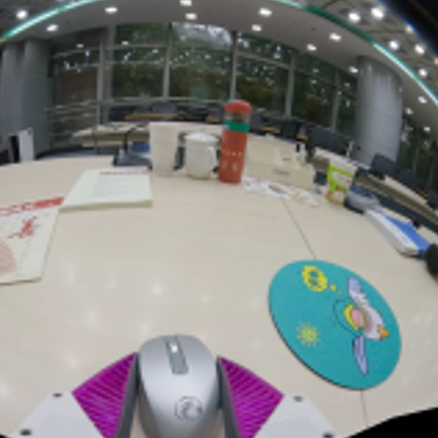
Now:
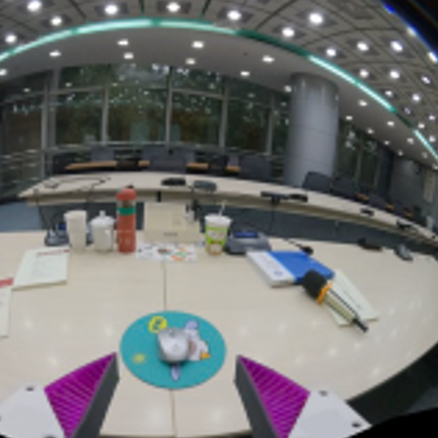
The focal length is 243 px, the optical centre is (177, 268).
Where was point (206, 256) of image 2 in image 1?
[327, 204]
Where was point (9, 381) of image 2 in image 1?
[31, 372]
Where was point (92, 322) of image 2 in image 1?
[209, 264]
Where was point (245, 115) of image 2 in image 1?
[308, 90]
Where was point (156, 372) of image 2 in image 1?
[338, 361]
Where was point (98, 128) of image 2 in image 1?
[158, 86]
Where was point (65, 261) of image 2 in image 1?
[146, 180]
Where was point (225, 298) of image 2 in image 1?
[370, 256]
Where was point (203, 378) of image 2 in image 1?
[390, 367]
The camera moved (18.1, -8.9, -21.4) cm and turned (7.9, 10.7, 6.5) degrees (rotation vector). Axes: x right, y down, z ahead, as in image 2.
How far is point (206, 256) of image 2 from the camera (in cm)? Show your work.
In image 1: (327, 204)
Lens distortion: too large to triangulate
Depth by eye ≈ 86.8 cm
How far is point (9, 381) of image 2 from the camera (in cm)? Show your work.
In image 1: (31, 372)
Lens distortion: too large to triangulate
Depth by eye ≈ 34.7 cm
